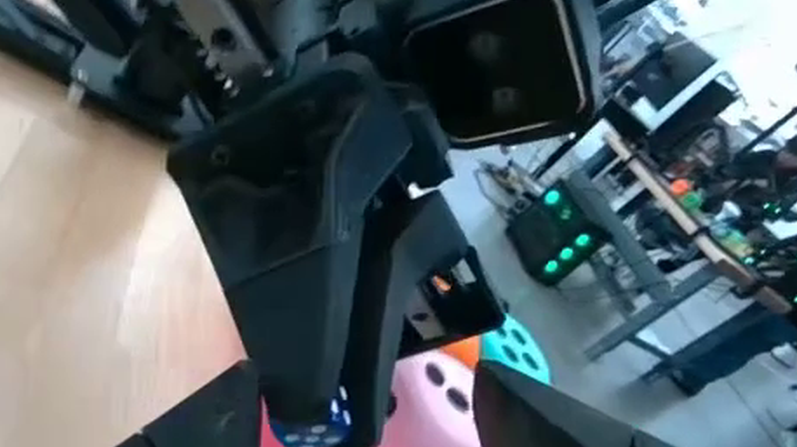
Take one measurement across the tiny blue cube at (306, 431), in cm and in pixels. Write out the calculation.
Real span ≈ 1.6 cm
Edges: (281, 442), (348, 413)
Span in pixels = √((348 − 281)² + (442 − 413)²) = 73 px
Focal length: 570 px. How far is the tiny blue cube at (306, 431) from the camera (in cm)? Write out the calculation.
Distance = focal length × real span / span in pixels = 570 × 1.6 / 73 = 12.5 cm
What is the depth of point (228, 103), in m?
0.160
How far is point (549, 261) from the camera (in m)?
3.365
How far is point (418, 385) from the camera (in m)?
0.346
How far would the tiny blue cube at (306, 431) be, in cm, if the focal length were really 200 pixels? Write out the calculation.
Distance = focal length × real span / span in pixels = 200 × 1.6 / 73 = 4.4 cm
